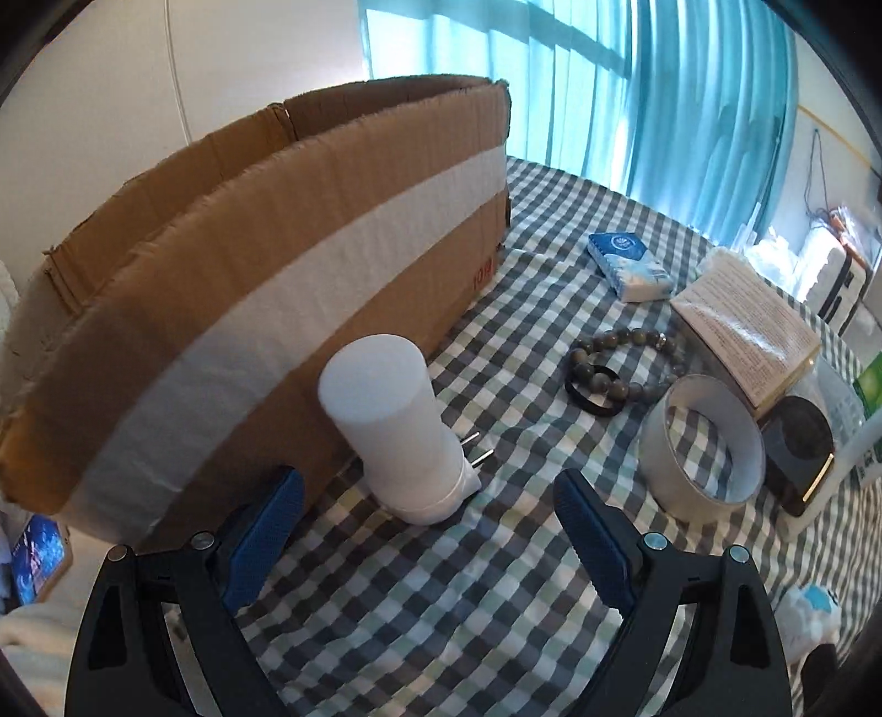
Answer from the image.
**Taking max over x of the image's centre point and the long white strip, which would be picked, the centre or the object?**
the centre

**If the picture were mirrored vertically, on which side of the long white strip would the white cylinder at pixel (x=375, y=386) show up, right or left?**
right

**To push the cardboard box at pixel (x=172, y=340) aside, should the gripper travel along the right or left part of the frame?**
left

